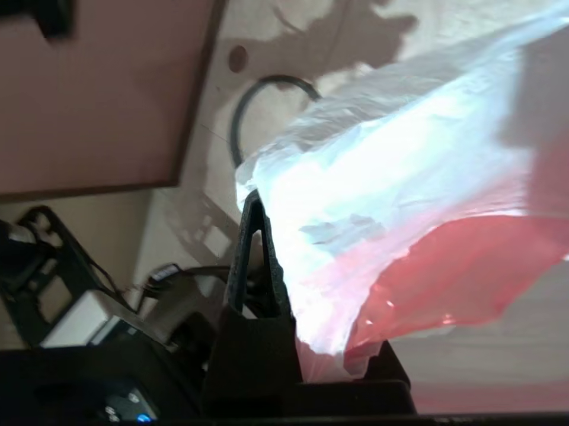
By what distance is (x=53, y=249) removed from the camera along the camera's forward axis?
1.856ft

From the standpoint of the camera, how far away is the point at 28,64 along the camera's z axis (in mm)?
625

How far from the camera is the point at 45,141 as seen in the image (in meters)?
0.716

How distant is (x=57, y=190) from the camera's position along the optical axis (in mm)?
783

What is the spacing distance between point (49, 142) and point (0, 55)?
0.181m

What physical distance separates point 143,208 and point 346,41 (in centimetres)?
74.5

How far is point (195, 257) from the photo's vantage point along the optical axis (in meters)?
1.035

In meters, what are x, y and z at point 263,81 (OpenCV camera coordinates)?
(-0.048, -0.282, 0.822)

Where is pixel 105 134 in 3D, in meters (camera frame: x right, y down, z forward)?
(-0.394, -0.174, 0.806)

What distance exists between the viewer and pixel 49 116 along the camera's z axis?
0.698m

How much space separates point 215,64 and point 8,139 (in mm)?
475

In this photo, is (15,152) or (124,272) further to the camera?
(124,272)

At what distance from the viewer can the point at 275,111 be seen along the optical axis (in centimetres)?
81.5

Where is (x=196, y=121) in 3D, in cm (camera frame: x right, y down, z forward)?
(-22.9, -23.5, 96.6)

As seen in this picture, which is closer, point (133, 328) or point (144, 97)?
point (133, 328)

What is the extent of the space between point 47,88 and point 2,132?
0.115 metres

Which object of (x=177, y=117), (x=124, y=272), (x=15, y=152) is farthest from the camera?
(x=124, y=272)

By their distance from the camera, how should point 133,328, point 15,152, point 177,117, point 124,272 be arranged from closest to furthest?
point 133,328 < point 15,152 < point 177,117 < point 124,272

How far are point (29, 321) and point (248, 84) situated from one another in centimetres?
62.5

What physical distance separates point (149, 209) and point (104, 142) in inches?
13.94

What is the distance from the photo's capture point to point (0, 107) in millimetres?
628

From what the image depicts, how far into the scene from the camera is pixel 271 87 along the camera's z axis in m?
0.813

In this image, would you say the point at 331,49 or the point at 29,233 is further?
the point at 331,49
